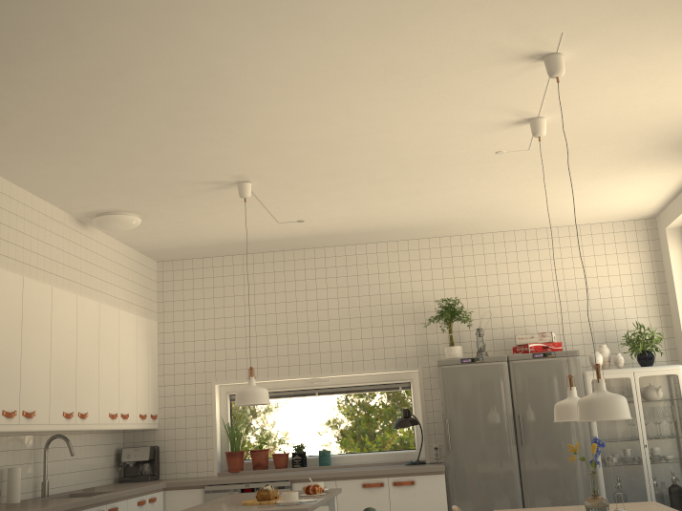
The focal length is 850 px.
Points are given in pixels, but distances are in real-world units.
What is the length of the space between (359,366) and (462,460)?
129cm

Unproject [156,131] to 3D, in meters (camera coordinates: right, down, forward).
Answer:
(-1.01, -0.68, 4.61)

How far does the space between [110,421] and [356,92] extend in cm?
367

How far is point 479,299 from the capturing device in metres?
7.55

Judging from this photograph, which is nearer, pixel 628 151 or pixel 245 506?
pixel 245 506

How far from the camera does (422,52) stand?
12.5 feet

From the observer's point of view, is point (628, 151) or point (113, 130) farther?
point (628, 151)

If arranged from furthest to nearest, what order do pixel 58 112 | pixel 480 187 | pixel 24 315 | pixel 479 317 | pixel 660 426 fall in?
pixel 479 317
pixel 660 426
pixel 480 187
pixel 24 315
pixel 58 112

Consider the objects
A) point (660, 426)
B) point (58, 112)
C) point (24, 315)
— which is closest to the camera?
point (58, 112)

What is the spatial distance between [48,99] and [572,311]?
16.3ft

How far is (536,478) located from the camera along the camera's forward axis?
6.71m

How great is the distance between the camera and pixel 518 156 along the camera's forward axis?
5.45 metres

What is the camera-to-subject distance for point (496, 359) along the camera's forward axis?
6.94 m

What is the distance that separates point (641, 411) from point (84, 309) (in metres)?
4.38

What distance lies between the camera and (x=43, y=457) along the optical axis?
20.3ft

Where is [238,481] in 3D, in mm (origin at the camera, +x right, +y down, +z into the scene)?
(-829, 1825, 6931)

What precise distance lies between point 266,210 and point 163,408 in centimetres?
240

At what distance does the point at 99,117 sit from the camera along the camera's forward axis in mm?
4364

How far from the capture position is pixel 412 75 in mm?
4078

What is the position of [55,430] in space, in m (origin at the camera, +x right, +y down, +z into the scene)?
(-1.90, 1.16, 5.70)

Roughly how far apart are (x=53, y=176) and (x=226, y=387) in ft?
10.4

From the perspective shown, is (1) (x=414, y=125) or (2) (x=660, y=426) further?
(2) (x=660, y=426)

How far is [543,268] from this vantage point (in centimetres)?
753
